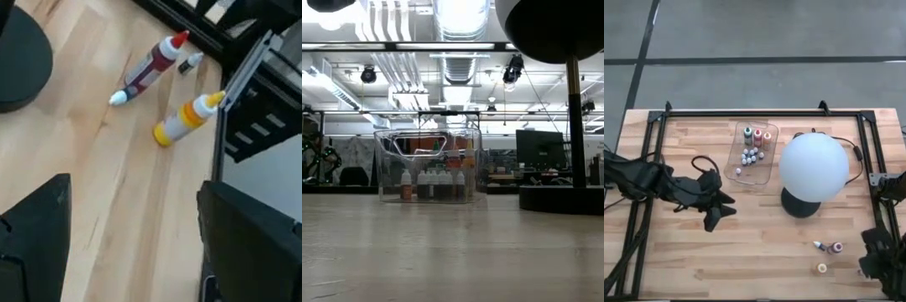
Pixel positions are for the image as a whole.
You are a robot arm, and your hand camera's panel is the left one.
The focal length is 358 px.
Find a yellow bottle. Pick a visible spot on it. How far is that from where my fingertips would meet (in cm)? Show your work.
Where the fingertips would meet: pixel (139, 191), depth: about 11.0 cm
Yellow bottle: pixel (184, 120), depth: about 45.5 cm
Ahead = object depth - fingertip depth = 45.5 - 11.0 = 34.5 cm
Right of the fingertips: about 8.9 cm
Down from the fingertips: about -3.0 cm
Total distance = sqrt(ahead^2 + right^2 + down^2) = sqrt(34.5^2 + 8.9^2 + (-3.0)^2) = 35.8 cm
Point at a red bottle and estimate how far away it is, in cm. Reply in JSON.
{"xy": [152, 64], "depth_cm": 46.9}
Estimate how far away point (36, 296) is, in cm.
6.7
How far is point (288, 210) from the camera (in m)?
1.992
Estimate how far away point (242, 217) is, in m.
0.079
